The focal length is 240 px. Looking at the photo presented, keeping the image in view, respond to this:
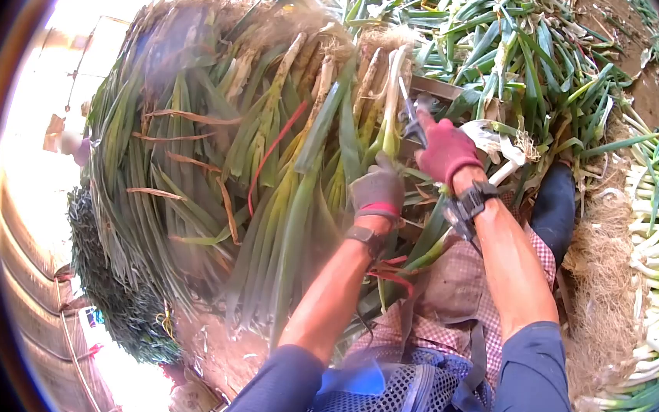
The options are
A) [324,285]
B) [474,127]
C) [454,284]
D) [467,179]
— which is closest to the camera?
[467,179]

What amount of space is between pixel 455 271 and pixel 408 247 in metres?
0.16

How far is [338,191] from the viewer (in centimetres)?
45.6

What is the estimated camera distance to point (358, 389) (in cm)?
23.1

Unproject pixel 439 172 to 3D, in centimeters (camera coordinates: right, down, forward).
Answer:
(15.3, -4.8, 30.3)

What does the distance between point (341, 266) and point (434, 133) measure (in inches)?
9.38

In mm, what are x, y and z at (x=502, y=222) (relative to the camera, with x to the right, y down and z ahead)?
(206, 20, 229)

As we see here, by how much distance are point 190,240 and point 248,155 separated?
0.22 m

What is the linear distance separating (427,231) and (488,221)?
215 millimetres

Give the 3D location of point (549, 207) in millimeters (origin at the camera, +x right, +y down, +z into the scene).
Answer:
(500, 3, 366)

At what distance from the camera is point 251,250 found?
1.599 feet

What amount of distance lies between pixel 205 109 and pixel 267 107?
0.13m

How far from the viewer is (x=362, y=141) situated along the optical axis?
45.7 centimetres

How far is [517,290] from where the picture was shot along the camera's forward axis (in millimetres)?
188

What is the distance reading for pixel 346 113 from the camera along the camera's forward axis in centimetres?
44.9

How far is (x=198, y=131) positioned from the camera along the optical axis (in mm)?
409

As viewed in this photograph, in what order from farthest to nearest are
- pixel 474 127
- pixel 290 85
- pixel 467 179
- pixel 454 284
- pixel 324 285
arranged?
pixel 290 85 → pixel 474 127 → pixel 454 284 → pixel 324 285 → pixel 467 179

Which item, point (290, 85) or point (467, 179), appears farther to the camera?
point (290, 85)

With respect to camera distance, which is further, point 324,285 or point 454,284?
point 454,284

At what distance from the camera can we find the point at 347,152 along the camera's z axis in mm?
438

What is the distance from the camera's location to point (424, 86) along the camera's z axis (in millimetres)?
451

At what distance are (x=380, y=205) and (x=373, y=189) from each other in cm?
3.0

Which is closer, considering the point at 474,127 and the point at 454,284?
the point at 454,284
